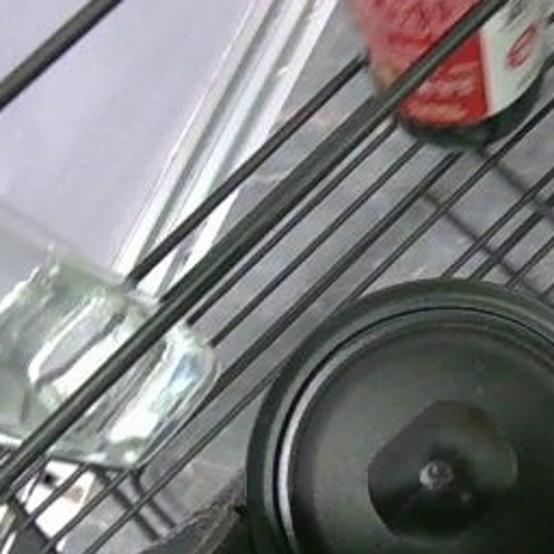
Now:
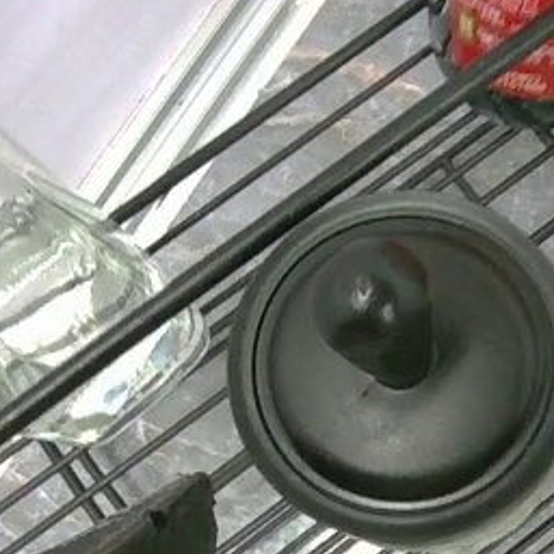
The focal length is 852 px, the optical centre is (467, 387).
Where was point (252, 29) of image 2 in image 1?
[244, 101]
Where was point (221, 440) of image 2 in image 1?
hidden
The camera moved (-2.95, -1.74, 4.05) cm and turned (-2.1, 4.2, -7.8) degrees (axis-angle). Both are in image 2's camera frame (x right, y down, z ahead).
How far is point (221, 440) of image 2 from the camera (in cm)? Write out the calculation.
Same point in image 1: hidden, so can't triangulate
Depth: about 39.2 cm
